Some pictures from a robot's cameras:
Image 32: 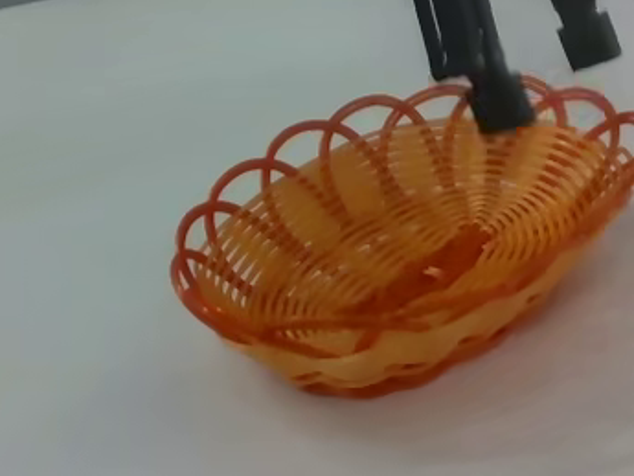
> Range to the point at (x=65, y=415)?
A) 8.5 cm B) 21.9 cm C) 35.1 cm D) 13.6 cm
C) 35.1 cm
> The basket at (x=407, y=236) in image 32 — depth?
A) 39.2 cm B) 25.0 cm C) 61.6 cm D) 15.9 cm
A) 39.2 cm
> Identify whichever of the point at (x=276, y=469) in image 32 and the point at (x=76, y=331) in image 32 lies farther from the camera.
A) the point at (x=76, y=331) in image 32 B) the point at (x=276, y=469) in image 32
A) the point at (x=76, y=331) in image 32
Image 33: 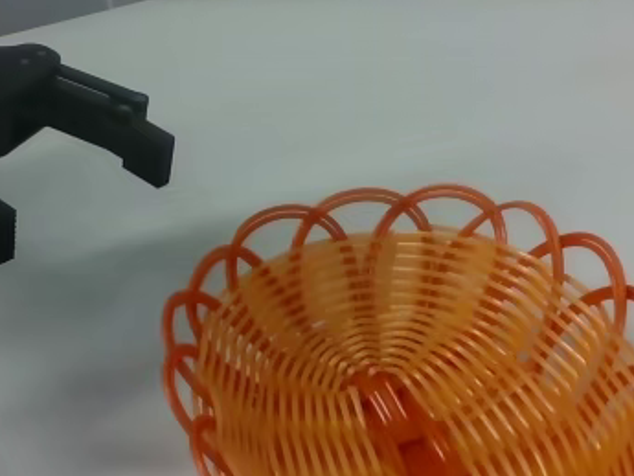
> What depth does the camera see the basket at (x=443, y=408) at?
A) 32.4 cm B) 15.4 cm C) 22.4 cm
A) 32.4 cm
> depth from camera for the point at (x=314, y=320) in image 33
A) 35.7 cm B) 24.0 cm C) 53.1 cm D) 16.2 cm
A) 35.7 cm
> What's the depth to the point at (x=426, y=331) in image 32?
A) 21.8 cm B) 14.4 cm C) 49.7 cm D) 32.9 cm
D) 32.9 cm
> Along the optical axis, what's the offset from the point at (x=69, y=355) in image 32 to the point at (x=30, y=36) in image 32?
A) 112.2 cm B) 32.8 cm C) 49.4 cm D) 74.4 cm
B) 32.8 cm
